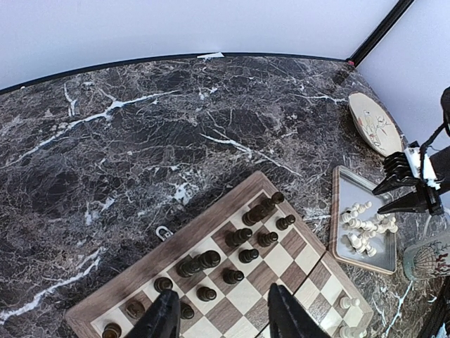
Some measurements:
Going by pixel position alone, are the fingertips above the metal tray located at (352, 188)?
no
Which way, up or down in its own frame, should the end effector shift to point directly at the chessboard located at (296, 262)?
down
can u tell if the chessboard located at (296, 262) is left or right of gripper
right
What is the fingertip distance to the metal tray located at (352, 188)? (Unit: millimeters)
about 391 mm
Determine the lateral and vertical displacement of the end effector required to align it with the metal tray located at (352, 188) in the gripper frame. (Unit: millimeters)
right: 242 mm; down: 105 mm
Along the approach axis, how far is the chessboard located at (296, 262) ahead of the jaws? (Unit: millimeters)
about 139 mm
